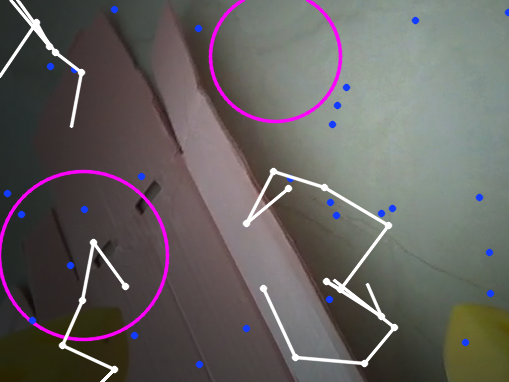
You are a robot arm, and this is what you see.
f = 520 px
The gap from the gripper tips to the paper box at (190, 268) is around 11.0 cm.
